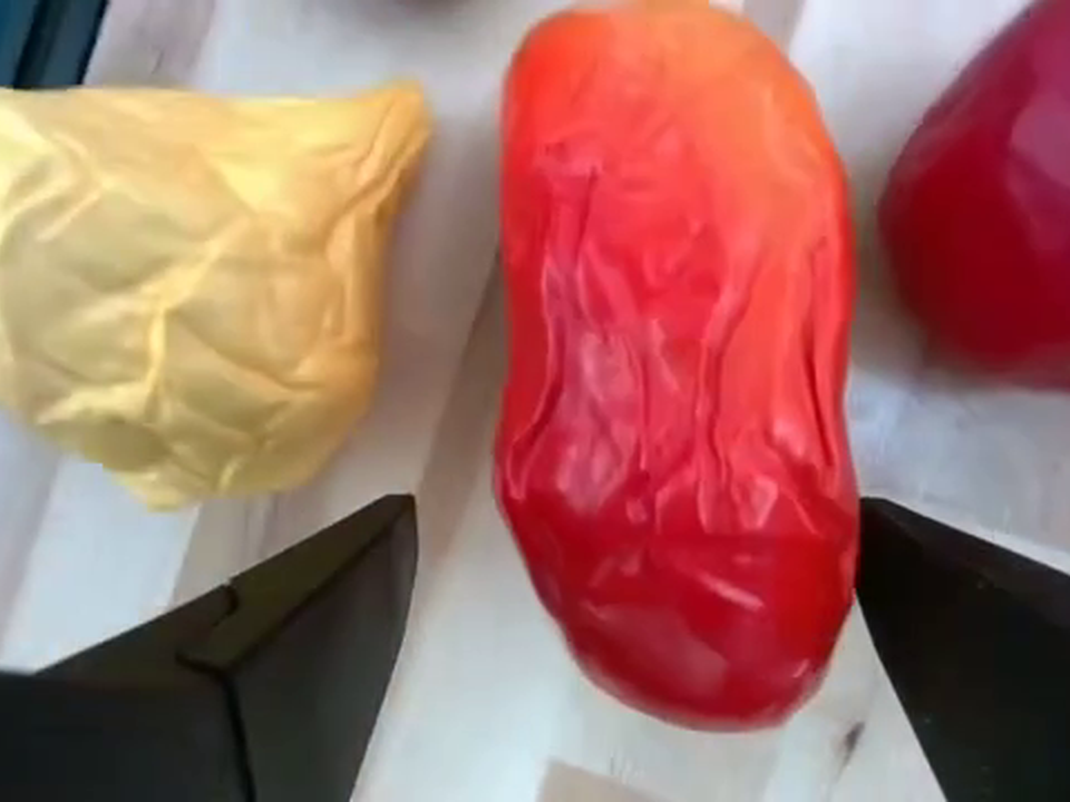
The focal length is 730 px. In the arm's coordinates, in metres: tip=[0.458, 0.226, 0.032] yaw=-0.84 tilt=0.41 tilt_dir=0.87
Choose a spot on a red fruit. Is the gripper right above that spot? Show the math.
Red fruit: pixel (678, 493)
Where the gripper would land: (638, 526)
Offset right in the image ≈ 0.005 m
Offset up in the image ≈ 0.007 m
Image right, in the arm's axes = (cos(yaw), sin(yaw)) = (cos(-0.84), sin(-0.84)) = (0.667, -0.745)
Image up, in the arm's axes = (-sin(yaw), cos(yaw)) = (0.745, 0.667)
Move = offset right * image right + offset up * image up = 0.005 * (0.667, -0.745) + 0.007 * (0.745, 0.667) = (0.009, 0.001) m
Goal = tip + move = (0.458, 0.226) + (0.009, 0.001) = (0.467, 0.227) m
Length of the move = sqrt(0.009^2 + 0.001^2) = 0.009 m
Lined up (within 0.02 m)? 0.009 < 0.02, so yes
